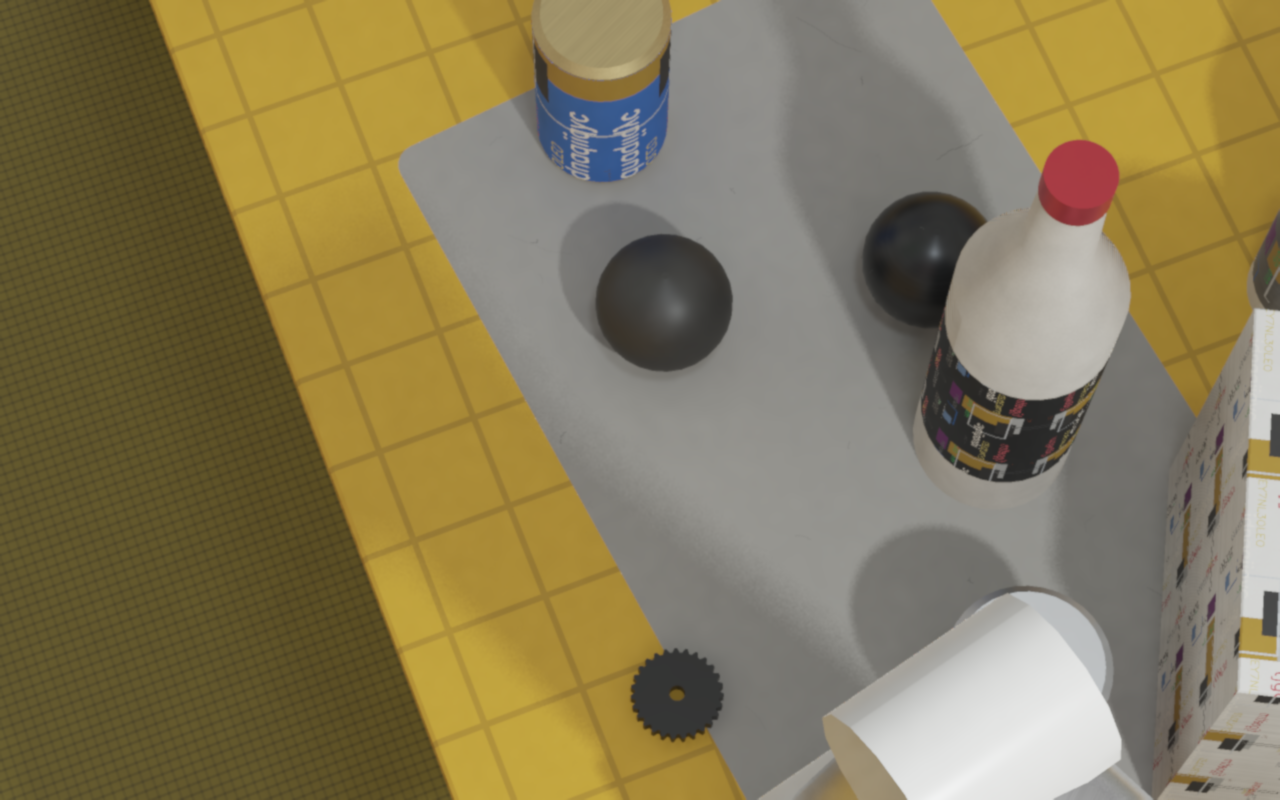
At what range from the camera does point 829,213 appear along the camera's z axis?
1.502 metres

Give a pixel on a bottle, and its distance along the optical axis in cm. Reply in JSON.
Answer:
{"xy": [1025, 337], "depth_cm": 126.2}

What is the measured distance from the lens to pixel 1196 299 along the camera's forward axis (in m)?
1.488

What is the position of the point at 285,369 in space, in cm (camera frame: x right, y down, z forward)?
(-29.5, -2.5, 248.8)

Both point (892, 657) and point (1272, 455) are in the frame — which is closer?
point (1272, 455)

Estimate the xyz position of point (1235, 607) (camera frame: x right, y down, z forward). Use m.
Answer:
(0.244, 0.085, 1.228)

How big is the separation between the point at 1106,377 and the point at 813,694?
0.717 ft

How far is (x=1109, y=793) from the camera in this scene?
0.973m

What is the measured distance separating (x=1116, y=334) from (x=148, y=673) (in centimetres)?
128.9

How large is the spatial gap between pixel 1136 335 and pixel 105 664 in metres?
1.163

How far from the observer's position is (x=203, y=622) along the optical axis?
2410 mm

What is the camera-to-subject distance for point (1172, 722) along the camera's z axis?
4.459ft

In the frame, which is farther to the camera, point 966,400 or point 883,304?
point 883,304

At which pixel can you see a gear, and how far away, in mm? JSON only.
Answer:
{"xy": [670, 710], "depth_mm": 1403}

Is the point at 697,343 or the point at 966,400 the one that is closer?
the point at 966,400

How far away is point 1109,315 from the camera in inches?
49.88

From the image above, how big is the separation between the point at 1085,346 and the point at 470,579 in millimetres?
334

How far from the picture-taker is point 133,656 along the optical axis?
2.399 metres

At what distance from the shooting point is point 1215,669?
1260 mm
